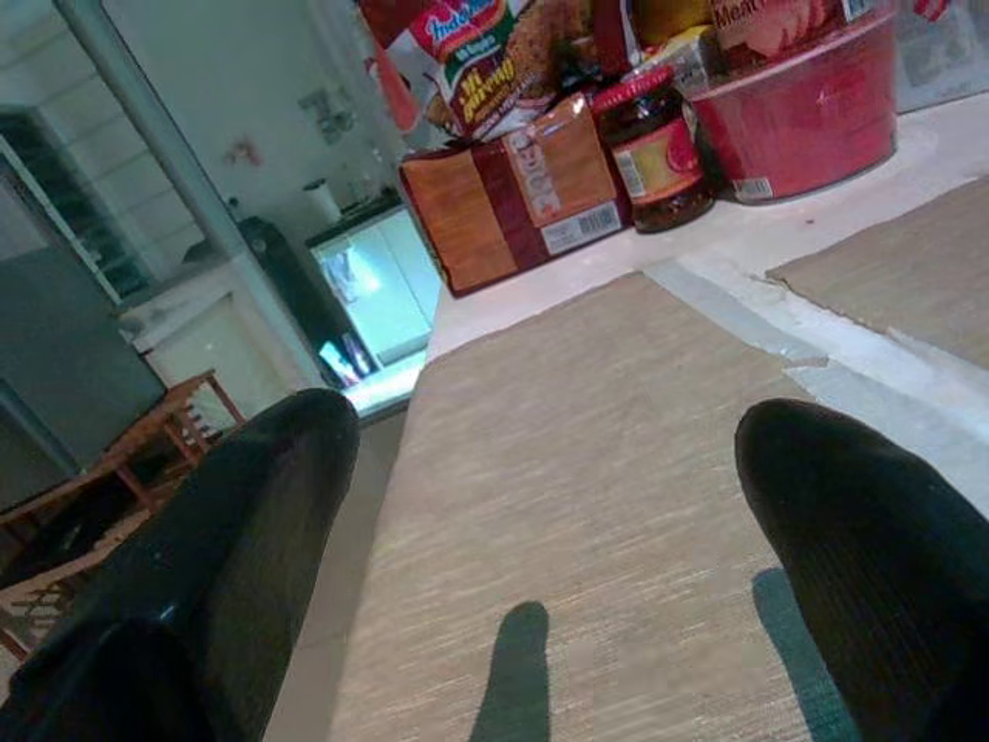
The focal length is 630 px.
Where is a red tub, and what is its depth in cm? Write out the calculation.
Location: (805, 122)
Edge pixels: (792, 58), (844, 177)
Size in the image = √((844 - 792)² + (177 - 58)²) = 130 px
Physical size ≈ 8.2 cm
Distance = focal length · physical size / size in the image = 630 · 8.2 / 130 = 39.7 cm
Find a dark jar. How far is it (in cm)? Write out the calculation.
Location: (643, 130)
Edge pixels: (628, 78), (677, 225)
Size in the image = √((677 - 628)² + (225 - 78)²) = 155 px
Physical size ≈ 10.9 cm
Distance = focal length · physical size / size in the image = 630 · 10.9 / 155 = 44.3 cm
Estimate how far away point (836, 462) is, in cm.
8.0
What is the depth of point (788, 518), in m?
0.09
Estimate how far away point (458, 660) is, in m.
0.18
